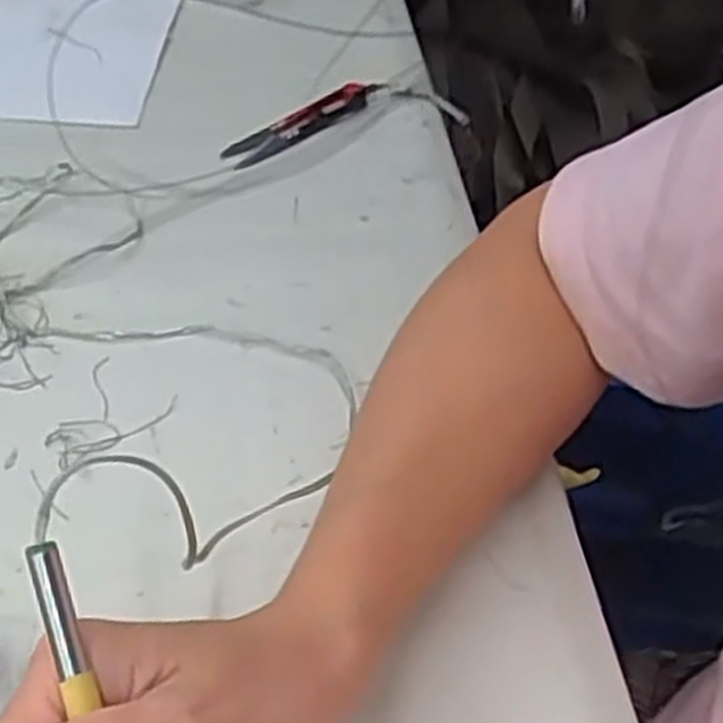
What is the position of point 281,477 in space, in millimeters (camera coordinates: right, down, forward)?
(-35, 50, 443)

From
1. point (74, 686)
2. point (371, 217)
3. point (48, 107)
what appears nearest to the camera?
point (74, 686)

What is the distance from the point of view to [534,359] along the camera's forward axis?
416 mm

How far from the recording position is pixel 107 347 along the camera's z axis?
0.494 metres

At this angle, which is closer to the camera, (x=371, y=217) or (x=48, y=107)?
(x=371, y=217)

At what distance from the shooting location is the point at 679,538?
0.951 m

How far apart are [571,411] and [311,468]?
0.109 m

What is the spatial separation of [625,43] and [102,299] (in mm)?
1011

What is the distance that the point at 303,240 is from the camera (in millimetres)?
573

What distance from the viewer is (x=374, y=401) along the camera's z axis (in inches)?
15.92

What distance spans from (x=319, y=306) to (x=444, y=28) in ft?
2.860

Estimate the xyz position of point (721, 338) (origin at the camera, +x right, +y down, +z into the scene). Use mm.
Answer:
(125, -7, 386)

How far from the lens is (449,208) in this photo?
59.8 centimetres

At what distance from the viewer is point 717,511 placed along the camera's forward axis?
94.8 centimetres

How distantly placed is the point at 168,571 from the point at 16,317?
0.592 feet

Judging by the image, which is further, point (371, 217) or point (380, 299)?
point (371, 217)

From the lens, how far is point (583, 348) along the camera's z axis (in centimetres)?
42.9

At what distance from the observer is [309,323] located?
518 mm

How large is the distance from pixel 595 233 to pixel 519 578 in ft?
0.440

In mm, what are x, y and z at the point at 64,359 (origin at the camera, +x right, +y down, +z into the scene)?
(-142, -1, 487)

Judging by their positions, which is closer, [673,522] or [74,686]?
[74,686]

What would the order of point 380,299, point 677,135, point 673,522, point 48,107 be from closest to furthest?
1. point 677,135
2. point 380,299
3. point 48,107
4. point 673,522

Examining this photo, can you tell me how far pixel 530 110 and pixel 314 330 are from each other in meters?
0.624
